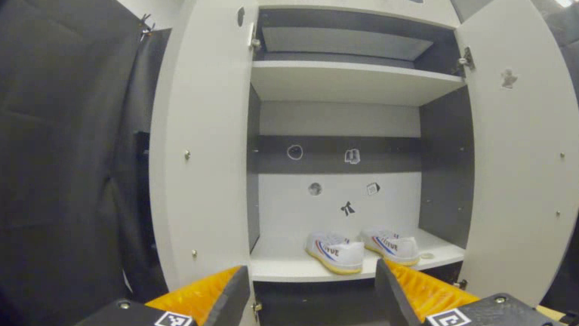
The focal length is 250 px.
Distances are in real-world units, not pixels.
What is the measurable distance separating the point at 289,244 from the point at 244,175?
311 millimetres

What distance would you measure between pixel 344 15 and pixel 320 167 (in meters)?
0.486

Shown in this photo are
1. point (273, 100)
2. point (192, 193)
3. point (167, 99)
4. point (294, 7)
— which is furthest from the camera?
point (273, 100)

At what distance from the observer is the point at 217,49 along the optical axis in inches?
10.19

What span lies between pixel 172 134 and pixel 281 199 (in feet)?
1.869

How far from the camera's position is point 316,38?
59.7 centimetres

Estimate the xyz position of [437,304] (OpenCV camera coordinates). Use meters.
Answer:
(0.070, 0.082, 0.083)

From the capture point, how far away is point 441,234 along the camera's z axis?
0.565 metres

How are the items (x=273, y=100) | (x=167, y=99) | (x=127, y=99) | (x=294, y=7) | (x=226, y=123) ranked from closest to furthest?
(x=167, y=99)
(x=226, y=123)
(x=294, y=7)
(x=273, y=100)
(x=127, y=99)

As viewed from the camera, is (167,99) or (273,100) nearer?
(167,99)

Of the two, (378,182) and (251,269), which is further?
(378,182)

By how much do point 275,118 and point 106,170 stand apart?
2.664ft

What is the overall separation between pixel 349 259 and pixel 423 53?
716 millimetres

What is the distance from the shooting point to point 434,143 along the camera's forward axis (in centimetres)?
62.4

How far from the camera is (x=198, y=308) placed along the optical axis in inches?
3.84

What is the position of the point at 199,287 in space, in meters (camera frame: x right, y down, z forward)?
(-0.054, 0.082, 0.117)

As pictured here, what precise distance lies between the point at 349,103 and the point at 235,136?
44.7 cm

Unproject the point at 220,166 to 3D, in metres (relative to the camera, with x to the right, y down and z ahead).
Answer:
(-0.093, 0.006, 0.318)

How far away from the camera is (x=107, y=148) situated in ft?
2.811

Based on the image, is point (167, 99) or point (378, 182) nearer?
point (167, 99)

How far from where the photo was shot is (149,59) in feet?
3.237

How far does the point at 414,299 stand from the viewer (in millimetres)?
94

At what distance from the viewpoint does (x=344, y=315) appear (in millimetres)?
500
